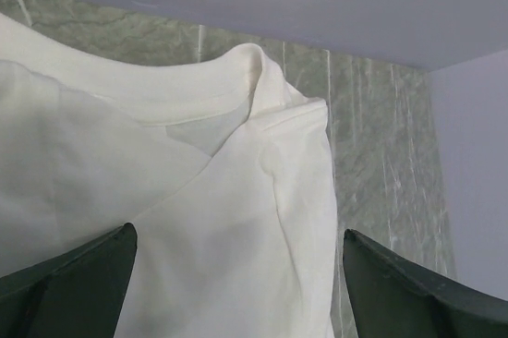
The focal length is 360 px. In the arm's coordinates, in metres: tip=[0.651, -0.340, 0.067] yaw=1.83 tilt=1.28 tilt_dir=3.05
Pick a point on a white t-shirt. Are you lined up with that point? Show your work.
White t-shirt: at (207, 153)
Where the gripper would land if it went straight down: (176, 240)
Gap right in the picture ≈ 0.015 m
Gap up in the picture ≈ 0.048 m
Picture right, in the arm's axes = (cos(yaw), sin(yaw)) = (cos(1.83), sin(1.83)) = (-0.256, 0.967)
Picture up, in the arm's axes = (-sin(yaw), cos(yaw)) = (-0.967, -0.256)
Move = gap right × picture right + gap up × picture up = 0.015 × (-0.256, 0.967) + 0.048 × (-0.967, -0.256) = (-0.050, 0.002) m
Target = tip + move = (0.651, -0.340) + (-0.050, 0.002) = (0.601, -0.338) m
Length of the move = √((-0.050)² + 0.002²) = 0.050 m
Lined up (within 0.02 m)? 0.050 ≥ 0.02, so no
